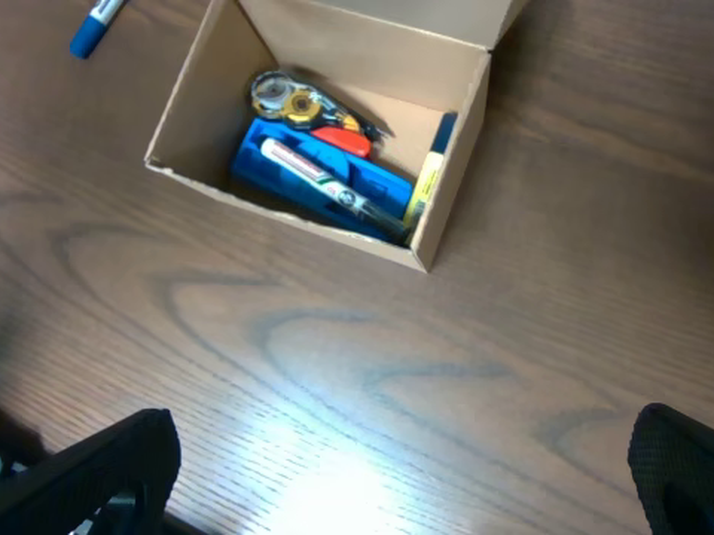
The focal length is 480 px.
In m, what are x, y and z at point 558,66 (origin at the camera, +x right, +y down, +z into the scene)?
(0.164, -0.164, 0.377)

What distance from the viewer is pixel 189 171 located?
36.1cm

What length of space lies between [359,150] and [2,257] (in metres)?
0.342

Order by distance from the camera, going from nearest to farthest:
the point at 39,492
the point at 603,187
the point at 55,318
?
the point at 39,492 → the point at 603,187 → the point at 55,318

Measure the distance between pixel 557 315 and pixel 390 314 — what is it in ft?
0.415

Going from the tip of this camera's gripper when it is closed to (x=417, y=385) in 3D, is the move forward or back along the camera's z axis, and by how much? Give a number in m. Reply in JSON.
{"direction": "forward", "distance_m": 0.272}

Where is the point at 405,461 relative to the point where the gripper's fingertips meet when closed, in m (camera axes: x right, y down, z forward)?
(0.029, 0.111, 0.266)

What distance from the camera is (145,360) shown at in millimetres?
417

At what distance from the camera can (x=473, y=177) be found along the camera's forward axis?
0.379 m

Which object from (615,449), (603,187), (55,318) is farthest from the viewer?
(55,318)

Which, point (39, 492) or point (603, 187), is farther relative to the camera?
point (603, 187)

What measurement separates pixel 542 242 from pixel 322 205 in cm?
17.1

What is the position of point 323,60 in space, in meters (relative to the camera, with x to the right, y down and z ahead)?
(-0.026, -0.164, 0.383)

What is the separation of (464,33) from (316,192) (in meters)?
0.154

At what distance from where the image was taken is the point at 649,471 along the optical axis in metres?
0.083

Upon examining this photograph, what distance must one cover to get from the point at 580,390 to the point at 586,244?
10.9cm

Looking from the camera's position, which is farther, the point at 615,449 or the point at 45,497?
the point at 615,449

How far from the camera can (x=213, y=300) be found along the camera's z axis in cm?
41.2

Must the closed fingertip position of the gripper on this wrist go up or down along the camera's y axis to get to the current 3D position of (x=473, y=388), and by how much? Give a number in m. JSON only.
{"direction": "down", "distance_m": 0.057}

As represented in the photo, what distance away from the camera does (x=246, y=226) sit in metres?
0.414

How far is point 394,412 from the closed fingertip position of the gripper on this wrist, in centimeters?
28.4

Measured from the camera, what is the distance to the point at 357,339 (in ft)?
1.250

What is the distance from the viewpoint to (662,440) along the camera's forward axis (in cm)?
7.9

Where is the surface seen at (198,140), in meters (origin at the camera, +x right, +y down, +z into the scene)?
(-0.113, -0.092, 0.359)

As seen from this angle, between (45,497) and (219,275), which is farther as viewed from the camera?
(219,275)

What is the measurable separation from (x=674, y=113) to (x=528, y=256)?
0.524ft

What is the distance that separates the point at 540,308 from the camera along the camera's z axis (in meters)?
0.354
